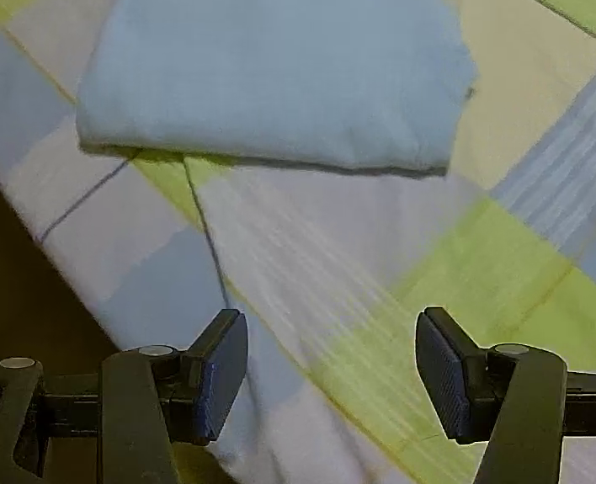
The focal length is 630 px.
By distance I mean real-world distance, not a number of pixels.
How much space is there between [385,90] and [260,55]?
0.09m

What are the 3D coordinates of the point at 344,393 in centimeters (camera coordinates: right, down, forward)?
(2.9, 9.6, 38.6)

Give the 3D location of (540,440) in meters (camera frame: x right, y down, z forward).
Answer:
(0.029, 0.025, 0.070)

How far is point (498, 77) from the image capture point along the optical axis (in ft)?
1.45

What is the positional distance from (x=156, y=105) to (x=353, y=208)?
0.16 m

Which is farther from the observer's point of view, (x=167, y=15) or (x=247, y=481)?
(x=167, y=15)

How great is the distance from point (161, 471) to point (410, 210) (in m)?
0.36

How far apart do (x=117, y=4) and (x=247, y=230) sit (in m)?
0.21

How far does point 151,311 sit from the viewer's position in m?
0.42

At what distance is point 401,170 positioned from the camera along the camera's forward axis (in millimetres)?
426

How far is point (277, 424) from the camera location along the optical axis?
0.39m

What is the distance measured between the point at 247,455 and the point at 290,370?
6.3cm

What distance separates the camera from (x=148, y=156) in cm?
45.8

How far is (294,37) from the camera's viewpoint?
17.05 inches

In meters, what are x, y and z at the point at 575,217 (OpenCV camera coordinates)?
(0.190, -0.013, 0.398)

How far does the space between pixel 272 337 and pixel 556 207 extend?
0.694ft

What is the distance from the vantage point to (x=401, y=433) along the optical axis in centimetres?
37.3

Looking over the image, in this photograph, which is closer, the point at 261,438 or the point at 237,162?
the point at 261,438

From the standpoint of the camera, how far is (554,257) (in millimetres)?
392

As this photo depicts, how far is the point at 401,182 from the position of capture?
42.3 cm

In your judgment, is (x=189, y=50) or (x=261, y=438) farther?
(x=189, y=50)
